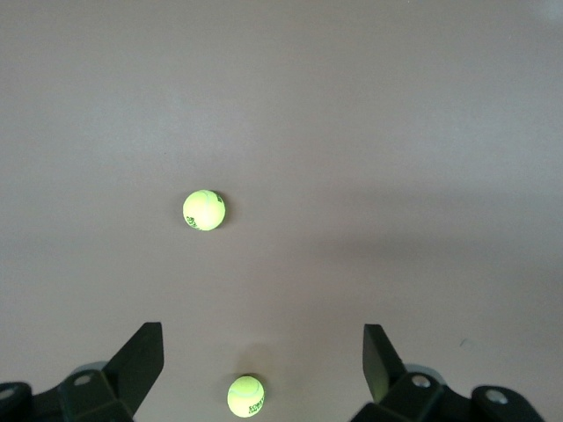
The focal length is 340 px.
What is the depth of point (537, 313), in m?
0.640
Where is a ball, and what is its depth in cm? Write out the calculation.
Pixel: (204, 206)
Endpoints: (183, 210), (224, 210)
Size in the image = 224 - 183 = 41 px
True size: about 6.6 cm
Depth = focal length * true size / size in the image = 340 * 6.6 / 41 = 54.7 cm
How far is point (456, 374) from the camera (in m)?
0.659
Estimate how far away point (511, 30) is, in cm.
55.9
